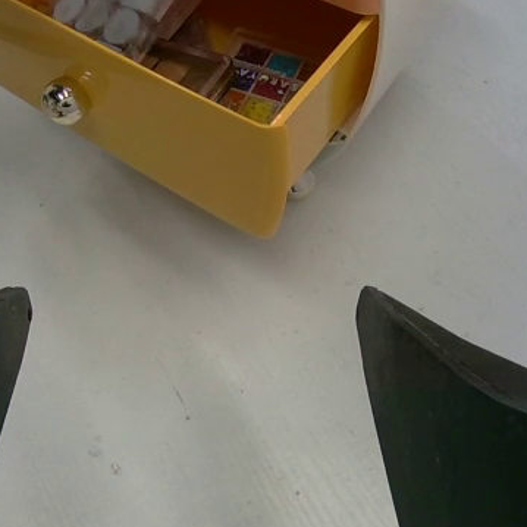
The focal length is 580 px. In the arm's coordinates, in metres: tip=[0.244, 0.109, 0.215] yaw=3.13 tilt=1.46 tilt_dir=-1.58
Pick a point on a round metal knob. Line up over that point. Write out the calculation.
Round metal knob: at (63, 107)
Spot straight below the gripper: (208, 464)
Gap right in the image ~ -0.067 m
Gap up in the image ~ 0.129 m
Image right, in the arm's axes = (cos(yaw), sin(yaw)) = (cos(3.13), sin(3.13)) = (-1.000, 0.012)
Image up, in the arm's axes = (-sin(yaw), cos(yaw)) = (-0.012, -1.000)
Move = gap right * image right + gap up * image up = -0.067 * (-1.000, 0.012) + 0.129 * (-0.012, -1.000) = (0.065, -0.130) m
Goal = tip + move = (0.244, 0.109) + (0.065, -0.130) = (0.309, -0.021) m
Length of the move = sqrt(0.065**2 + (-0.130)**2) = 0.145 m
Lined up already (within 0.02 m)? 0.145 >= 0.02, so no
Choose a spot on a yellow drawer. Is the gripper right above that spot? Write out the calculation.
Yellow drawer: at (237, 166)
Spot straight below the gripper: (208, 464)
Gap right in the image ~ 0.013 m
Gap up in the image ~ 0.087 m
Image right, in the arm's axes = (cos(yaw), sin(yaw)) = (cos(3.13), sin(3.13)) = (-1.000, 0.012)
Image up, in the arm's axes = (-sin(yaw), cos(yaw)) = (-0.012, -1.000)
Move = gap right * image right + gap up * image up = 0.013 * (-1.000, 0.012) + 0.087 * (-0.012, -1.000) = (-0.014, -0.087) m
Goal = tip + move = (0.244, 0.109) + (-0.014, -0.087) = (0.230, 0.022) m
Length of the move = sqrt((-0.014)**2 + (-0.087)**2) = 0.088 m
Lined up (within 0.02 m)? 0.088 >= 0.02, so no
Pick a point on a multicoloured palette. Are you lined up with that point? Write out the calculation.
Multicoloured palette: at (269, 78)
Spot straight below the gripper: (208, 464)
Gap right in the image ~ 0.033 m
Gap up in the image ~ 0.179 m
Image right, in the arm's axes = (cos(yaw), sin(yaw)) = (cos(3.13), sin(3.13)) = (-1.000, 0.012)
Image up, in the arm's axes = (-sin(yaw), cos(yaw)) = (-0.012, -1.000)
Move = gap right * image right + gap up * image up = 0.033 * (-1.000, 0.012) + 0.179 * (-0.012, -1.000) = (-0.035, -0.179) m
Goal = tip + move = (0.244, 0.109) + (-0.035, -0.179) = (0.209, -0.070) m
Length of the move = sqrt((-0.035)**2 + (-0.179)**2) = 0.182 m
Lined up (within 0.02 m)? 0.182 >= 0.02, so no
